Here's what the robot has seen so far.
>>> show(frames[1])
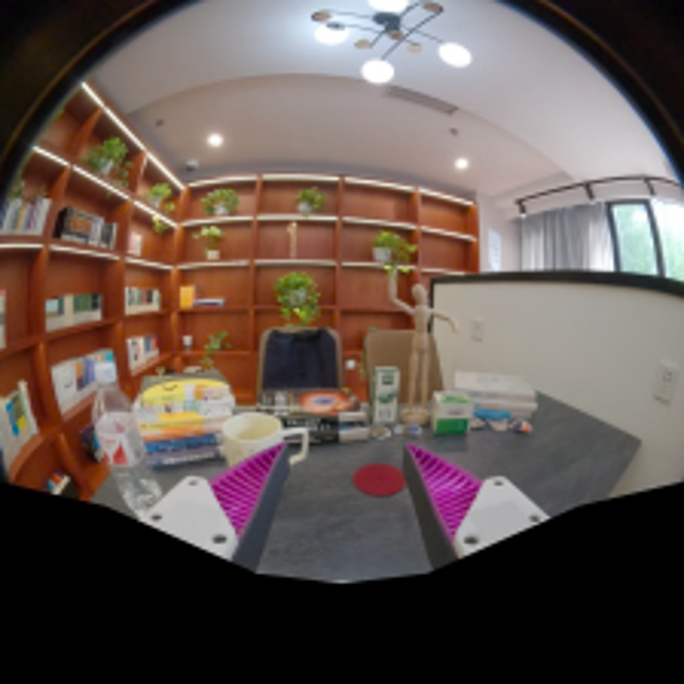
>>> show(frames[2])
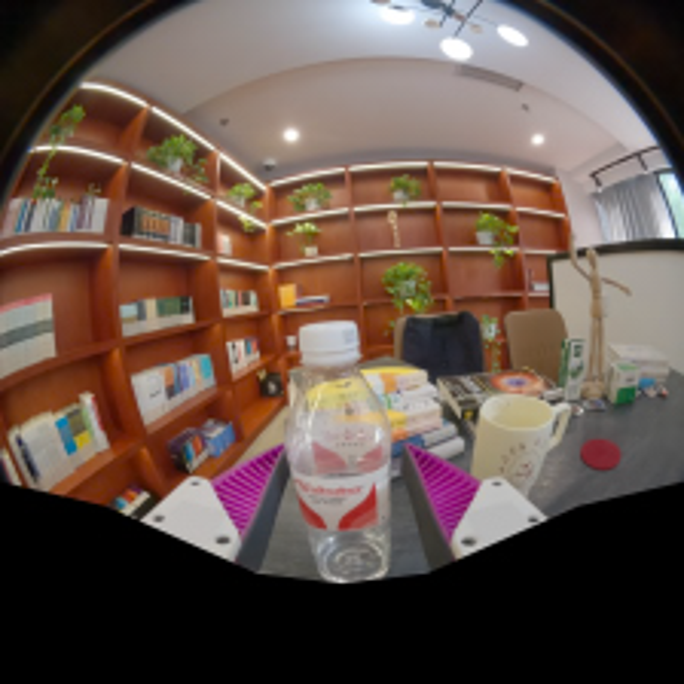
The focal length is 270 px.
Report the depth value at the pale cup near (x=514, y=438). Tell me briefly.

Maybe 19.6 cm.

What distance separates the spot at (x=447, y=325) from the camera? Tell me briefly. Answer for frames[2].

About 102.3 cm.

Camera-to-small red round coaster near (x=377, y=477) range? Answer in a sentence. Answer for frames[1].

The depth is 40.6 cm.

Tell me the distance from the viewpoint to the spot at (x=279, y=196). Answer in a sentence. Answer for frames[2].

I'd estimate 246.9 cm.

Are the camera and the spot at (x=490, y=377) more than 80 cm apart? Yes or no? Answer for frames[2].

no

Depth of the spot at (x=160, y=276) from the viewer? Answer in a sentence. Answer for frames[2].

I'd estimate 138.4 cm.

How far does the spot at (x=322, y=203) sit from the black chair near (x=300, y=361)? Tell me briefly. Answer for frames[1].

~179.1 cm

